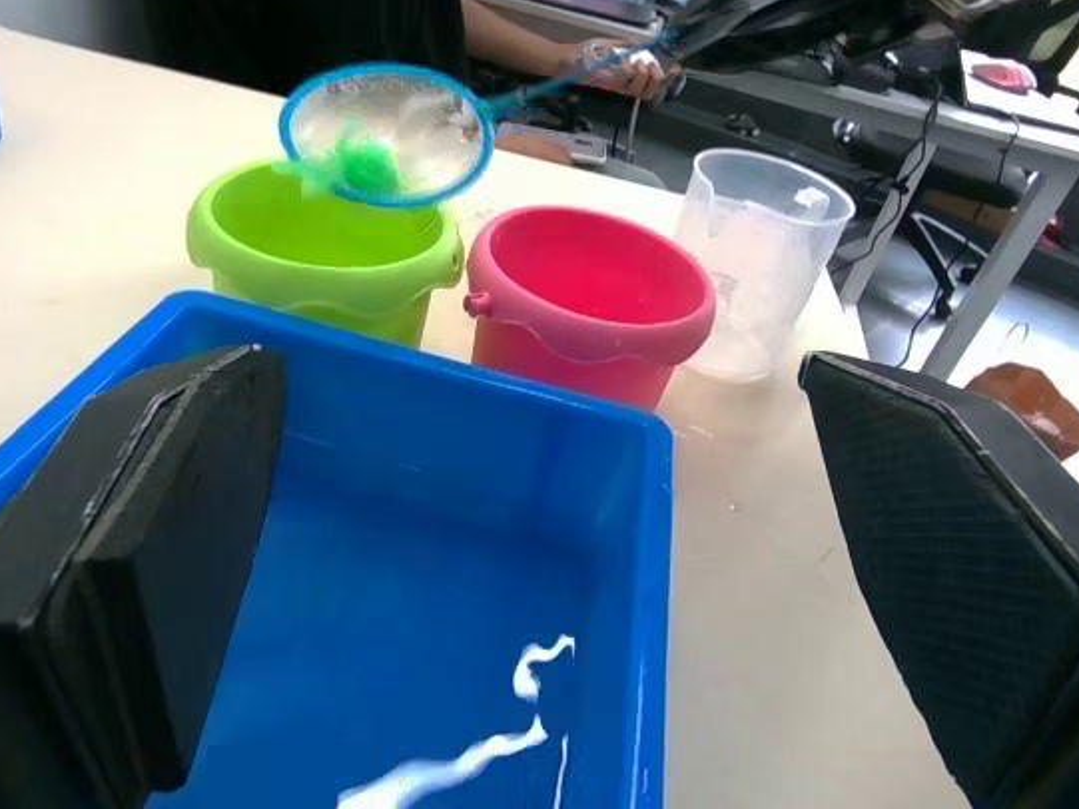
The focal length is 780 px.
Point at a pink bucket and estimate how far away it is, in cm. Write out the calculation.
Position in the image: (621, 331)
Opposite edges: (470, 271), (709, 334)
Span in pixels = sqrt((709 - 470)^2 + (334 - 271)^2) = 247 px
Physical span ≈ 10.4 cm
Depth = focal length * physical span / span in pixels = 780 * 10.4 / 247 = 32.8 cm
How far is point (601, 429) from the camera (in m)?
0.285
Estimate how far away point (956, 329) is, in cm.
118.6
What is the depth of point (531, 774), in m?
0.238
